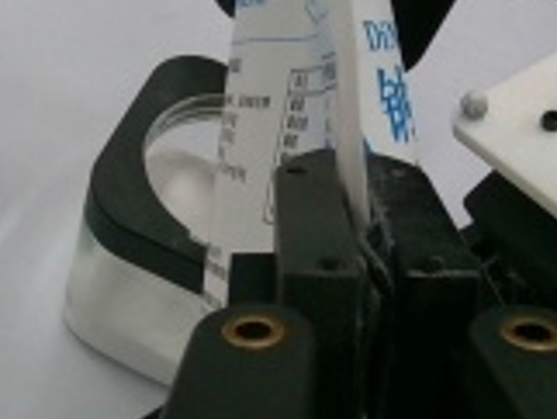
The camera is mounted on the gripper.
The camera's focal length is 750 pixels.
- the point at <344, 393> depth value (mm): 82
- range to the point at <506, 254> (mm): 164
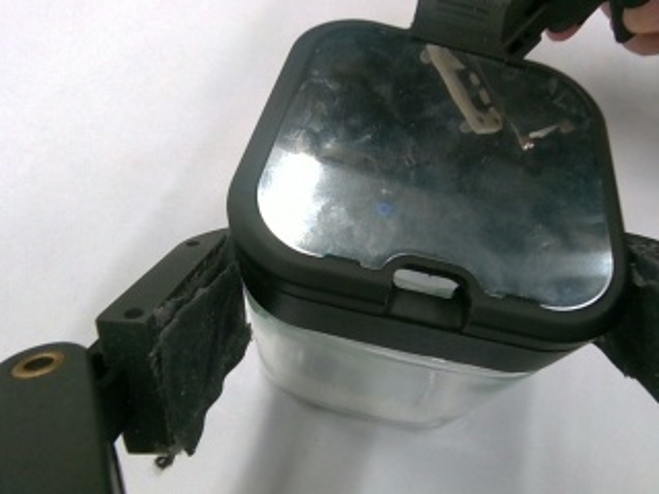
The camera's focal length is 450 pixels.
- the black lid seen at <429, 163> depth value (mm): 88
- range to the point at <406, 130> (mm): 92
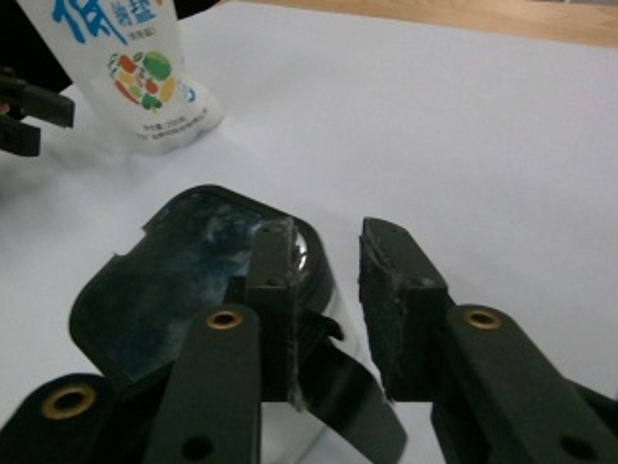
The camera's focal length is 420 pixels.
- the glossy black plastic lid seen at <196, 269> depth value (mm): 139
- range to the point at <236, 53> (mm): 418
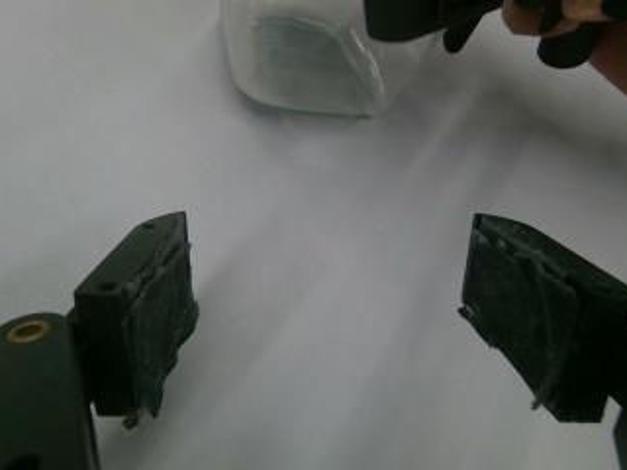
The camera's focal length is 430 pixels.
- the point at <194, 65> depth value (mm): 171
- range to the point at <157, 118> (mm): 153
